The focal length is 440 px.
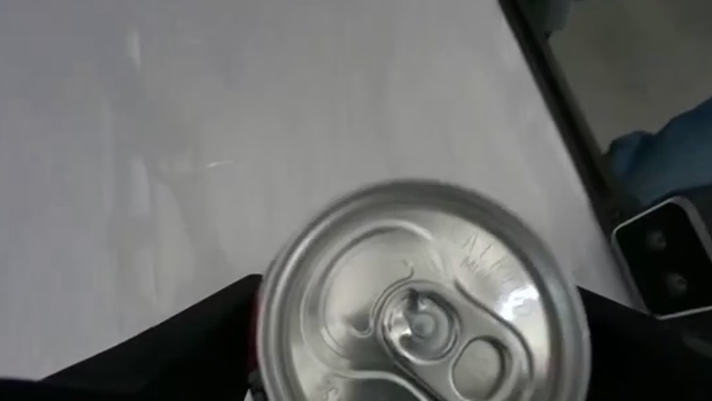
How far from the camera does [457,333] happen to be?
0.072 meters

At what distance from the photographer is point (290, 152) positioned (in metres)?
0.227

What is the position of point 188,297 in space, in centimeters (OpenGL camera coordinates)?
(-7.6, -4.4, -19.5)

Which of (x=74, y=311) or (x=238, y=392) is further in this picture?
(x=74, y=311)

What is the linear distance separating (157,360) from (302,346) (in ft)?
0.071

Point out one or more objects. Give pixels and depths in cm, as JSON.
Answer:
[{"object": "silver lid", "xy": [420, 322], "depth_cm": 7.2}]

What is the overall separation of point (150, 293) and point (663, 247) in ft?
0.722

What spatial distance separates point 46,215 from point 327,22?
0.185 meters

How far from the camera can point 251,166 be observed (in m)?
0.223

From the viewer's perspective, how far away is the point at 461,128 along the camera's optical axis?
0.235 meters

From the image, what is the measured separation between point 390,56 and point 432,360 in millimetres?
215

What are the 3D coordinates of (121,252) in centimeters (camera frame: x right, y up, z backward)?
(-11.1, -2.5, -20.3)

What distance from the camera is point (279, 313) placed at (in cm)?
7.1

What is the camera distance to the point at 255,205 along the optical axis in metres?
0.214

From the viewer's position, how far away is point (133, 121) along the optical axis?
0.233 m

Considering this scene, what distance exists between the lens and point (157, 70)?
0.812ft

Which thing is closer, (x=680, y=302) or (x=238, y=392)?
(x=238, y=392)

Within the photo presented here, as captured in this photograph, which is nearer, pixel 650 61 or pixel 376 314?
pixel 376 314
